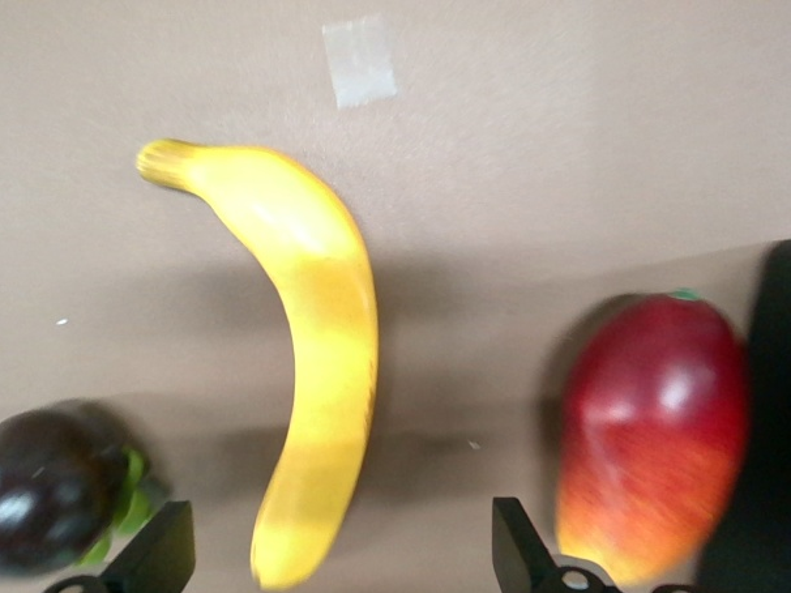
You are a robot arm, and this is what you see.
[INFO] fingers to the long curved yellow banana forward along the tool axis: 2.3 cm
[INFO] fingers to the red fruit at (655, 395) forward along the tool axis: 1.1 cm
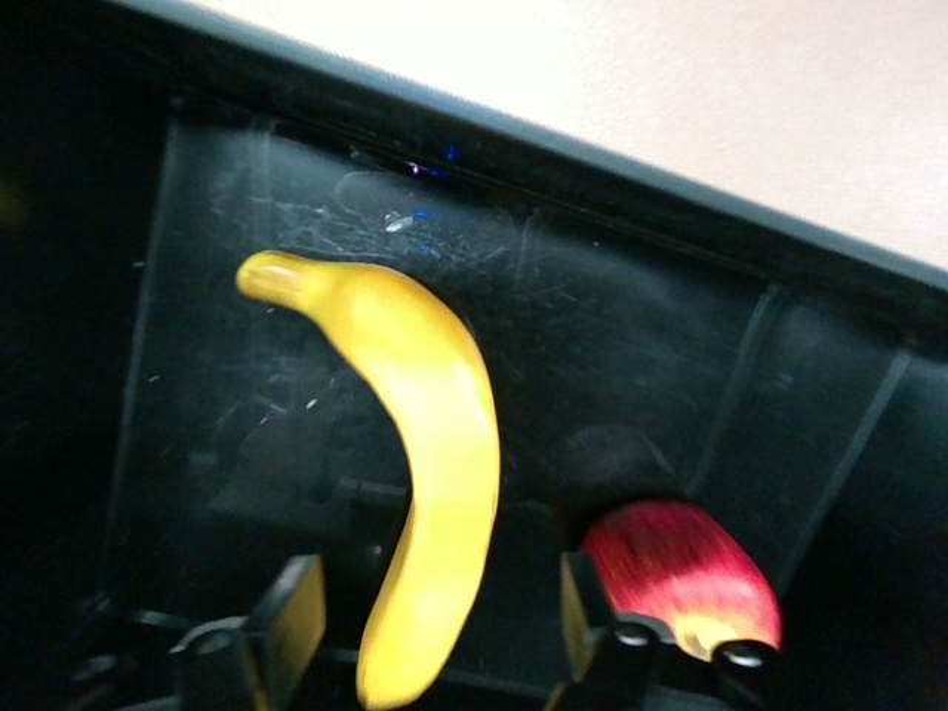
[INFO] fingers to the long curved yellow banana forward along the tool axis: 0.8 cm
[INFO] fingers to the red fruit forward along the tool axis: 3.3 cm
